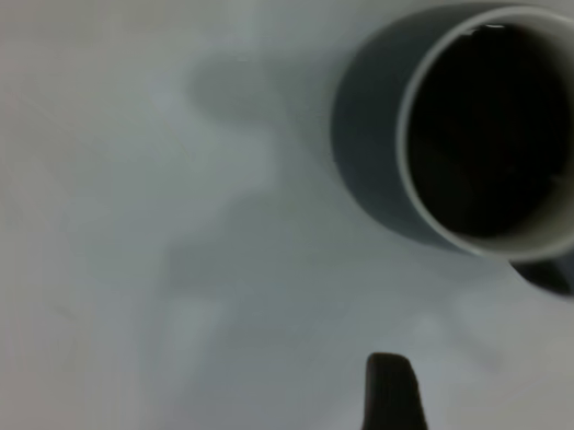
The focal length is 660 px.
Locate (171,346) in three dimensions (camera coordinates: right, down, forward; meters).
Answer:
(-0.054, 0.061, 0.309)

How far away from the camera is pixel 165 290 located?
305mm

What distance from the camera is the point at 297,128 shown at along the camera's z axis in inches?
11.99

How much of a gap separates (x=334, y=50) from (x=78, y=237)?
0.466ft

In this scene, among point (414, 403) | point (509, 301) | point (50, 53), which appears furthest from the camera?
point (509, 301)

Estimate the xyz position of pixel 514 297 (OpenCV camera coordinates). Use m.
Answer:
(0.112, 0.041, 0.331)

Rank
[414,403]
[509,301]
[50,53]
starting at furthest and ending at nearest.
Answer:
1. [509,301]
2. [50,53]
3. [414,403]

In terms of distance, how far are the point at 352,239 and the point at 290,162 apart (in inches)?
1.85

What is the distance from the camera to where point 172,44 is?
0.29 metres

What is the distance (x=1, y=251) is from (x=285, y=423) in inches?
6.04

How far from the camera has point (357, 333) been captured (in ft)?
1.05

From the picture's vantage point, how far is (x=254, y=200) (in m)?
0.31

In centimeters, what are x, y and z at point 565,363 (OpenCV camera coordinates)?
(14.1, 7.5, 34.0)

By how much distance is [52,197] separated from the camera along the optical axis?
0.29 m

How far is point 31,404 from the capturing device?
302mm

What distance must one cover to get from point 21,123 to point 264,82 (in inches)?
4.19

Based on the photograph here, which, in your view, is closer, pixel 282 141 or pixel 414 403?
pixel 414 403

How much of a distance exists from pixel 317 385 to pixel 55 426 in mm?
122

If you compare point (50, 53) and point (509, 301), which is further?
point (509, 301)

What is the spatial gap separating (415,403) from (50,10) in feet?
0.80

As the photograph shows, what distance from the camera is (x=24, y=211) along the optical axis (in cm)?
29.1

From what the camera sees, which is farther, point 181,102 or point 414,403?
point 181,102

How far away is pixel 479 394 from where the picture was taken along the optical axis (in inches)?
13.22
